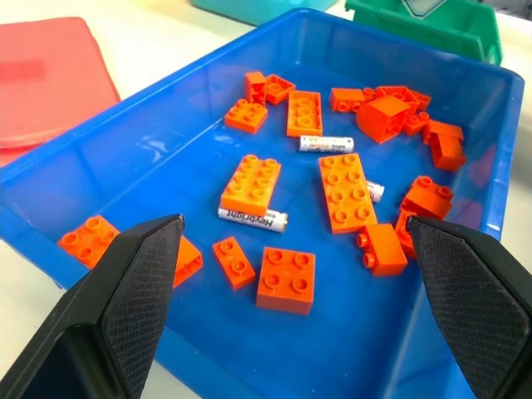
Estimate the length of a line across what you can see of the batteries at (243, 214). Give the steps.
Real size ≈ 4.7 cm
Edge pixels: (218, 209), (286, 223)
Size in the image = √((286 - 218)² + (223 - 209)²) = 69 px
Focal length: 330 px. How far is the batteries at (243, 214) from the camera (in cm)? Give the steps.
Distance = focal length · real size / size in the image = 330 · 4.7 / 69 = 22.5 cm
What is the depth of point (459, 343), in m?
0.076
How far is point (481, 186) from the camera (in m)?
0.205
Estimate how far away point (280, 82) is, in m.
0.328
